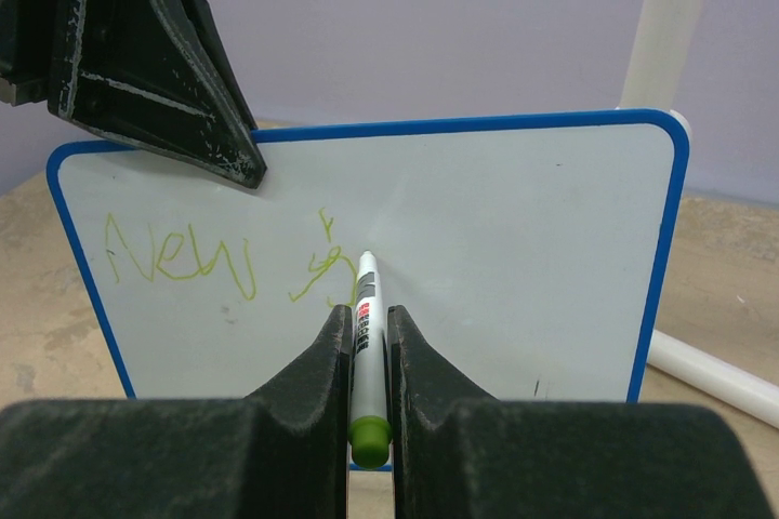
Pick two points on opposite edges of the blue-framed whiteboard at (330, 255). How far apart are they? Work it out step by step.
Real size ≈ 29.3 cm
Endpoints: (75, 255), (667, 255)
Size in the image = 667 - 75 = 592 px
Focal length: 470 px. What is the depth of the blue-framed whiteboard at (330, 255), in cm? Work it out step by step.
Depth = focal length · real size / size in the image = 470 · 29.3 / 592 = 23.3 cm
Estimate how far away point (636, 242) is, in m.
0.213
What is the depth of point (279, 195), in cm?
22.1
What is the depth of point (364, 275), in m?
0.199
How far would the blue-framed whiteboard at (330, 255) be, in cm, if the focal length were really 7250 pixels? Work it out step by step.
Depth = focal length · real size / size in the image = 7250 · 29.3 / 592 = 358.8 cm
